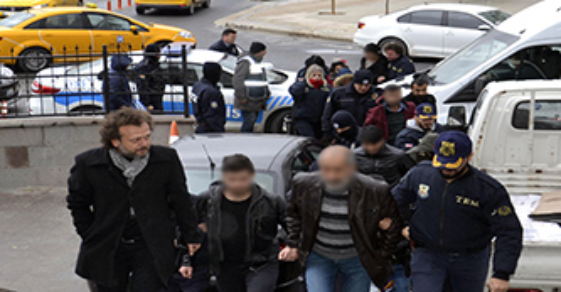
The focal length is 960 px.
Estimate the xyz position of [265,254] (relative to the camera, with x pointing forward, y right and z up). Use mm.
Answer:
(6282, -100, -706)

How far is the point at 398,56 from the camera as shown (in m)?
12.5

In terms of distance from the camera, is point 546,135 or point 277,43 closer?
point 546,135

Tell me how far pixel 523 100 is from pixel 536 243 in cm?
228

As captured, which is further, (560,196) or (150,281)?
(560,196)

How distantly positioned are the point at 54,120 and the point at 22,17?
9.53m

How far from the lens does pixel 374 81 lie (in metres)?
12.1

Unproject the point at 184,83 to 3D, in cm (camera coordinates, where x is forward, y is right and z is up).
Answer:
(1173, -118, 77)

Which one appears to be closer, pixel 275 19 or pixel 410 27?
pixel 410 27

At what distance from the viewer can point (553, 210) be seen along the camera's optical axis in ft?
25.1

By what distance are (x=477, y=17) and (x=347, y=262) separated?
49.9ft

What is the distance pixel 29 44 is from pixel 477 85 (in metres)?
11.3

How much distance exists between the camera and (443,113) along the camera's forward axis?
1187 cm

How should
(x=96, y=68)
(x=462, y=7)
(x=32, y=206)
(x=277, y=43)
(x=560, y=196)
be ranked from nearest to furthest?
(x=560, y=196) → (x=32, y=206) → (x=96, y=68) → (x=462, y=7) → (x=277, y=43)

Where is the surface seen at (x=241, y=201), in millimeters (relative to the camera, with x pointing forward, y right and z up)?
(6019, -244, -349)

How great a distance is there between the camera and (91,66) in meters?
13.6

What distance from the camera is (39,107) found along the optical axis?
12.2 metres

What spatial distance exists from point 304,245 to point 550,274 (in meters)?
1.88

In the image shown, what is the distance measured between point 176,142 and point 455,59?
557 cm

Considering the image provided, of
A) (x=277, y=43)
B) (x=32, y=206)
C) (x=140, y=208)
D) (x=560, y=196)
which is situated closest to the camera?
(x=140, y=208)

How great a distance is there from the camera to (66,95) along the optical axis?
40.1 feet

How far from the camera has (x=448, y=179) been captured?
236 inches

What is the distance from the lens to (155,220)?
5569 mm
